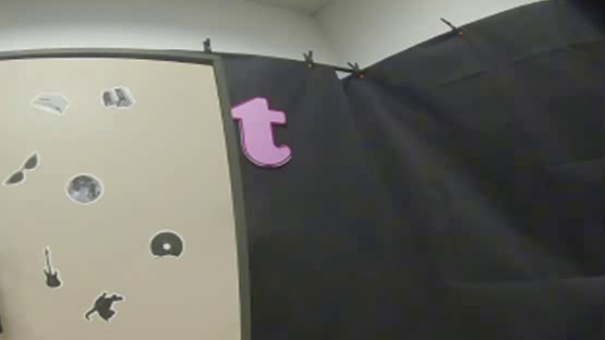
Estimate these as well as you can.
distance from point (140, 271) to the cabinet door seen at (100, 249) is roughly 2.6 inches
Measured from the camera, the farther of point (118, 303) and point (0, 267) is point (118, 303).
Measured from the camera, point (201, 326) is 17.7 inches away.
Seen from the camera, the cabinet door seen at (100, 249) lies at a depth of 15.7 inches.
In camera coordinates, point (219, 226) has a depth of 20.2 inches.
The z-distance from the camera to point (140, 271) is 16.6 inches.
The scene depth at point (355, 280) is 50.2 inches.
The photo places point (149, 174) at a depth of 18.6 inches.
